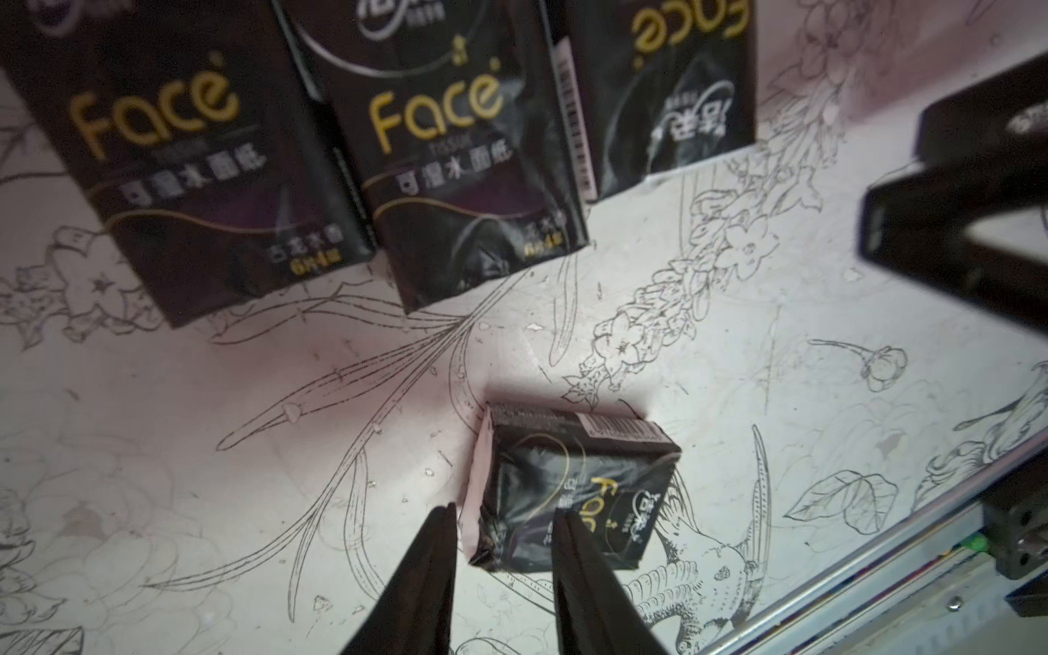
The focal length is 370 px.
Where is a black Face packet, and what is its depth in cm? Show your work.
Location: (434, 71)
Edges: (351, 154), (554, 81)
Size in the image = sqrt((554 - 351)^2 + (154 - 81)^2) = 216 px
True size: about 4.3 cm
Distance = focal length * true size / size in the image = 370 * 4.3 / 216 = 7.4 cm
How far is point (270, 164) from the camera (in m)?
0.071
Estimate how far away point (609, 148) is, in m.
0.079
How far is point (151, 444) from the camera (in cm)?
10.5
